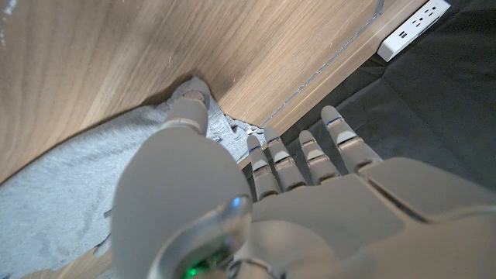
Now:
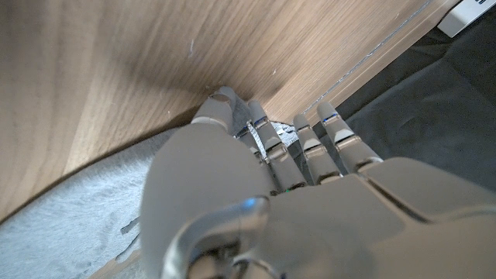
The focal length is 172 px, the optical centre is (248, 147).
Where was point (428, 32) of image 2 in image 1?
[371, 55]
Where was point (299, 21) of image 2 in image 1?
[246, 46]
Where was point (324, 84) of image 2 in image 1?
[283, 92]
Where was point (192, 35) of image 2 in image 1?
[169, 53]
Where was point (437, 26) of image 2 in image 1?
[377, 52]
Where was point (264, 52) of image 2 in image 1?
[223, 66]
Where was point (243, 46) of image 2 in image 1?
[206, 61]
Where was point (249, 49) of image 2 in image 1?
[211, 63]
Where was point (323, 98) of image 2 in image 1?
[286, 105]
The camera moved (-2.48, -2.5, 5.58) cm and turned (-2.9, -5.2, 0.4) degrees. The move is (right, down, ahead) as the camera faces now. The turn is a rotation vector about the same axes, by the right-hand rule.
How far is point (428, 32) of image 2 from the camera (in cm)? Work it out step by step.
Match in image 1: (371, 55)
Lens distortion: small, but non-square pixels can throw off triangulation
Depth ≈ 44.6 cm
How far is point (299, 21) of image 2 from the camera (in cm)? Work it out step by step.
Match in image 1: (246, 46)
Lens distortion: small, but non-square pixels can throw off triangulation
Depth ≈ 13.3 cm
